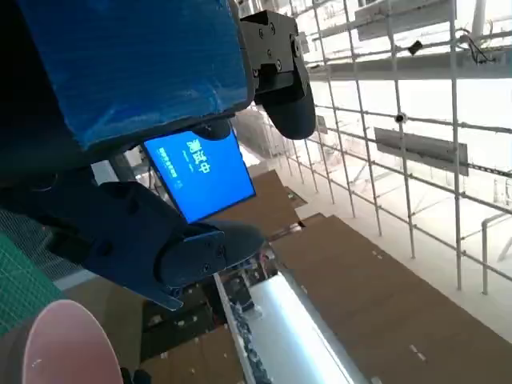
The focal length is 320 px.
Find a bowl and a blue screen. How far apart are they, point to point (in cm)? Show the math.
Bowl: at (64, 349), depth: about 36.0 cm
Blue screen: at (200, 171), depth: about 134.6 cm
Offset across the image: about 27.6 cm
Depth offset = 134.6 - 36.0 = 98.6 cm
Total distance = sqrt(offset across the image^2 + depth offset^2) = sqrt(27.6^2 + 98.6^2) = 102.4 cm
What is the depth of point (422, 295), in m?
2.487
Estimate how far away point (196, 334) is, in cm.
262.0
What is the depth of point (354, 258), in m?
3.108
